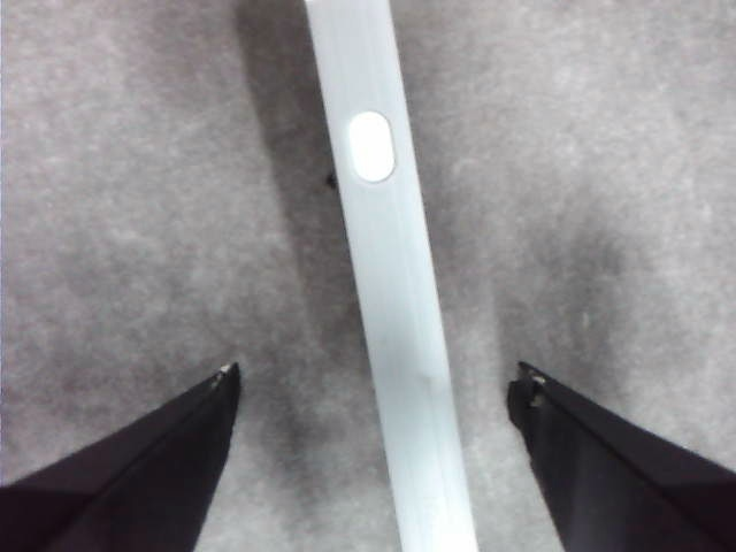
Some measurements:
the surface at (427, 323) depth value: 4.9in
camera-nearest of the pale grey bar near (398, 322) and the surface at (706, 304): the pale grey bar near (398, 322)
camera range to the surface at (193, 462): 4.1in
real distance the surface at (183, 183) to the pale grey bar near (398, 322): 2.7in
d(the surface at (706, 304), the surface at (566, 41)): 3.3in
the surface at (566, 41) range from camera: 5.9in
